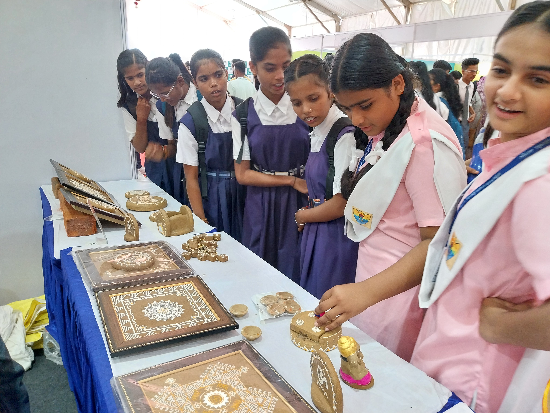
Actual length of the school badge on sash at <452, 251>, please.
0.08 m
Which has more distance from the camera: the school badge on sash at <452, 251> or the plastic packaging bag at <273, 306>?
the plastic packaging bag
